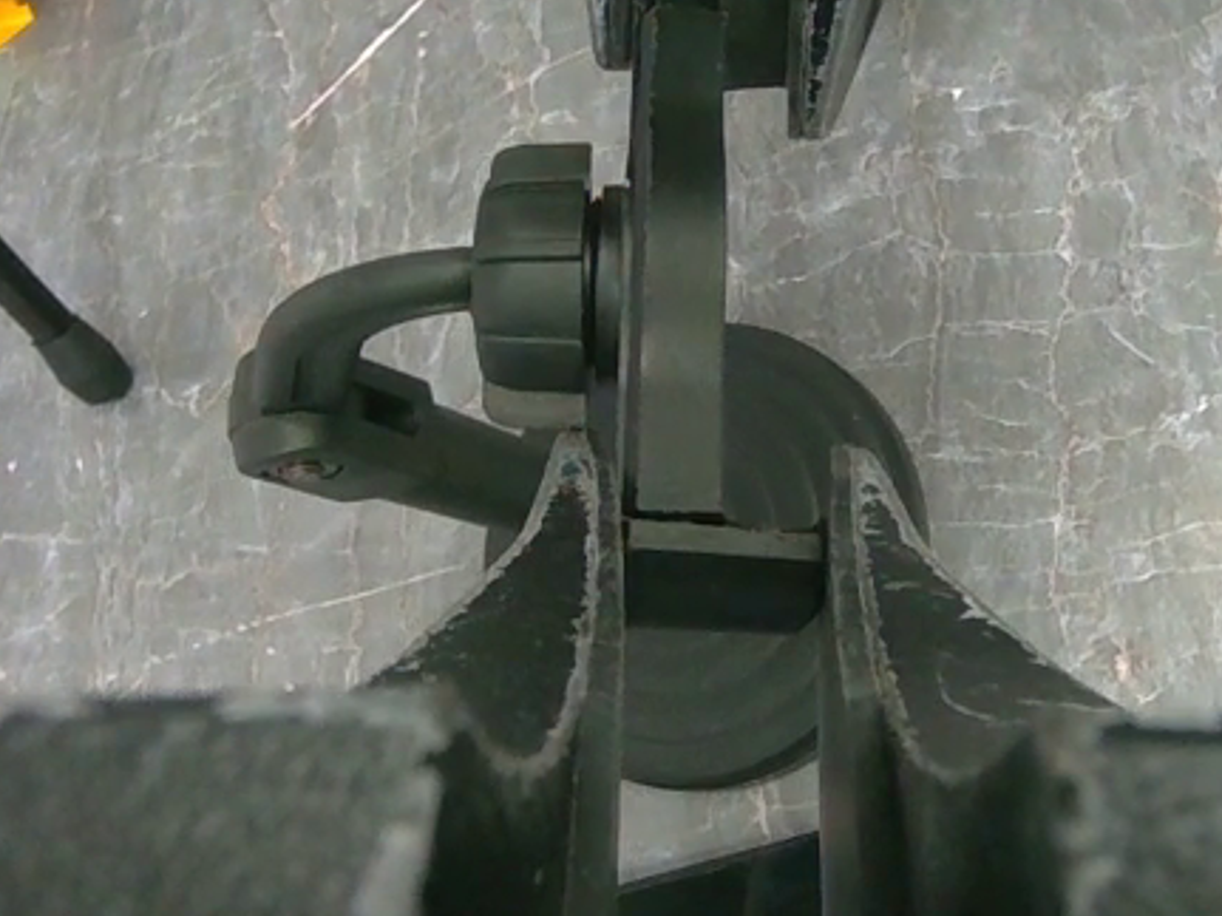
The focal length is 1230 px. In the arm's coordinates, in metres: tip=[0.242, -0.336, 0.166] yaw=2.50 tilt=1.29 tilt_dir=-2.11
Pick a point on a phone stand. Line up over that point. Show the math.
Phone stand: pixel (676, 293)
Spot straight below the gripper: (754, 477)
Offset right in the picture ≈ 0.001 m
Offset up in the picture ≈ 0.013 m
Picture right, in the arm's axes = (cos(yaw), sin(yaw)) = (cos(2.50), sin(2.50)) = (-0.801, 0.598)
Picture up, in the arm's axes = (-sin(yaw), cos(yaw)) = (-0.598, -0.801)
Move = offset right × picture right + offset up × picture up = 0.001 × (-0.801, 0.598) + 0.013 × (-0.598, -0.801) = (-0.009, -0.010) m
Goal = tip + move = (0.242, -0.336) + (-0.009, -0.010) = (0.233, -0.346) m
Distance to move = √((-0.009)² + (-0.010)²) = 0.013 m
Lined up already (within 0.02 m)? 0.013 < 0.02, so yes
